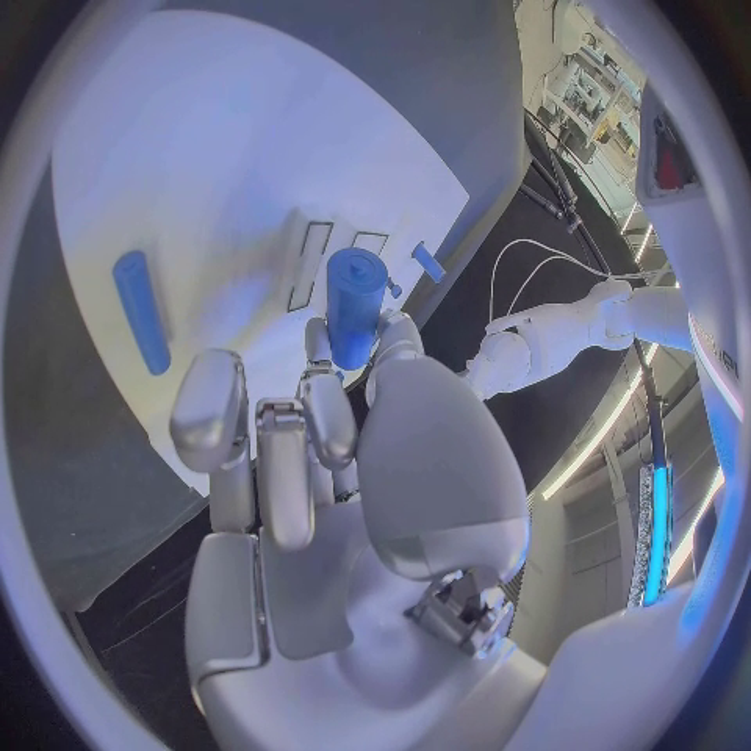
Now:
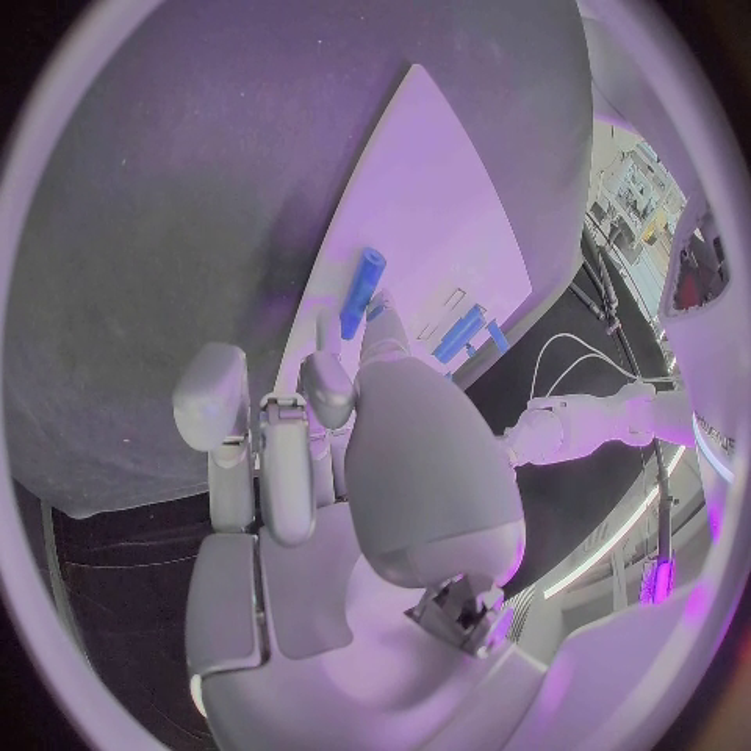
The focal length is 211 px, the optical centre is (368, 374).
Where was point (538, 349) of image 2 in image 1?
[493, 260]
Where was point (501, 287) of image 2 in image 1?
[413, 196]
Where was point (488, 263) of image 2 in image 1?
[370, 166]
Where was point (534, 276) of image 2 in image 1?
[465, 175]
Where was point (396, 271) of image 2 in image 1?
[189, 250]
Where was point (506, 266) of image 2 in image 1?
[408, 165]
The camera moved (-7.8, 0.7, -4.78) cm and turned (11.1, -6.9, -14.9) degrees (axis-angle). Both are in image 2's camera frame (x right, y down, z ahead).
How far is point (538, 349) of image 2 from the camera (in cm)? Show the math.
Same point in image 1: (493, 260)
Lens distortion: too large to triangulate
Depth ≈ 62.8 cm
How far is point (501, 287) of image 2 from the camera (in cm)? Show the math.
Same point in image 1: (413, 196)
Lens distortion: too large to triangulate
Depth ≈ 23.1 cm
